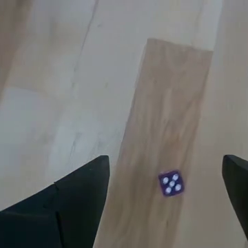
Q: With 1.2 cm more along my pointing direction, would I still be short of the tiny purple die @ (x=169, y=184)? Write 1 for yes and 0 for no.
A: 1
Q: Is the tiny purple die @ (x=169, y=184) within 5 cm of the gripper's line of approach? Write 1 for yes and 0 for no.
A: 1
